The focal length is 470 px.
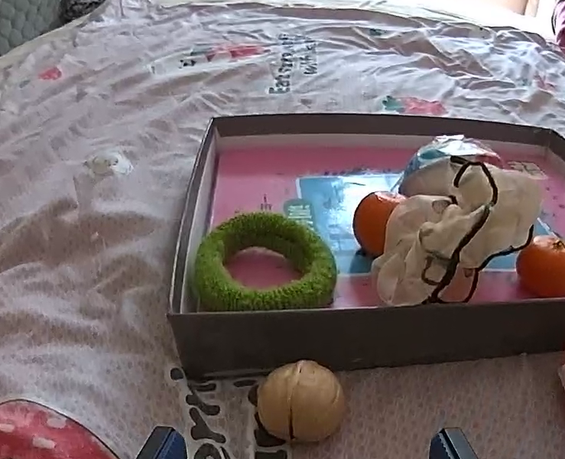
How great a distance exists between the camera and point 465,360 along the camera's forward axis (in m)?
0.201

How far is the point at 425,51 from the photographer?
673 millimetres

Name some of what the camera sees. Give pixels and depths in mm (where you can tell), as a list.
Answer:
- green ring (264,263)
- cloth pouch (462,232): 161 mm
- walnut (303,402): 160 mm
- grey box (397,336): 192 mm

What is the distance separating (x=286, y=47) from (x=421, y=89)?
212mm

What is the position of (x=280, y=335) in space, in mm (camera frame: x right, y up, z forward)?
(-1, -43, 190)

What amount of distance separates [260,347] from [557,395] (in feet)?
0.453

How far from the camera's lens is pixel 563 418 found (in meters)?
0.169

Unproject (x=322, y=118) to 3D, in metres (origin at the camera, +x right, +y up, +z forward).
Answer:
(0.031, 0.091, 0.380)

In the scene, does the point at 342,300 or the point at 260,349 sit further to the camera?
the point at 342,300

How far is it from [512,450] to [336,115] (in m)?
0.290

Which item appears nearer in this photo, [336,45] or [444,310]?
[444,310]

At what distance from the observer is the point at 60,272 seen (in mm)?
257

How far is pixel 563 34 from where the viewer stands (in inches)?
33.96

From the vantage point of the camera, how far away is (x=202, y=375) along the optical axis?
0.642ft

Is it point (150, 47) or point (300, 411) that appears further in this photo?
point (150, 47)

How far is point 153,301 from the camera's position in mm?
235

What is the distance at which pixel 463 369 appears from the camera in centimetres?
19.7

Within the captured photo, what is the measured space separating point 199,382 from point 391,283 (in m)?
0.091
